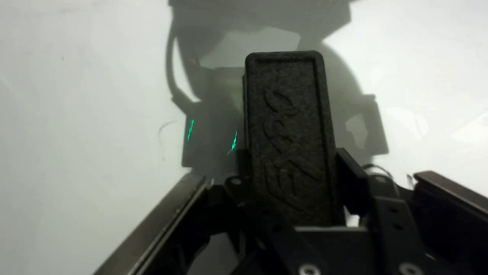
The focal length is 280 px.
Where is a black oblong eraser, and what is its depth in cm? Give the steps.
Position in the image: (291, 126)
Opposite edges: (246, 144), (333, 134)
Size in the image = sqrt((333 - 246)^2 + (144 - 134)^2) = 88 px
Physical size ≈ 4.8 cm
Depth = focal length * physical size / size in the image = 280 * 4.8 / 88 = 15.3 cm
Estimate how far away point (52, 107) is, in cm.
21.6
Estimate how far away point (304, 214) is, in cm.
14.0
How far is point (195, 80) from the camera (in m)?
0.230
